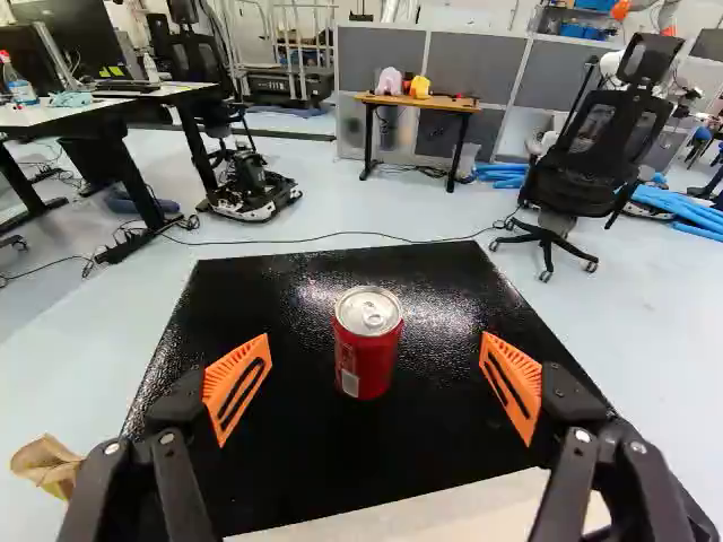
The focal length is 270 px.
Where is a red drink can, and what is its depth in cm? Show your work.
Pixel: (367, 344)
Endpoints: (333, 335), (396, 349)
Span in pixels = sqrt((396 - 333)**2 + (349 - 335)**2) = 65 px
True span ~ 5.3 cm
Distance from the camera = focal length * true span / span in pixels = 270 * 5.3 / 65 = 22.0 cm
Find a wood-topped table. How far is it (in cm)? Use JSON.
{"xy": [424, 102], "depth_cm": 215.5}
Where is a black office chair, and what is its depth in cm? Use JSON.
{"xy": [599, 148], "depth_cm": 130.8}
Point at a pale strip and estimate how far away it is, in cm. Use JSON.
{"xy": [429, 509], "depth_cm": 20.2}
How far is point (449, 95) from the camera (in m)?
2.466
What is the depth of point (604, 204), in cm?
149.5
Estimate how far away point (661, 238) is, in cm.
214.3
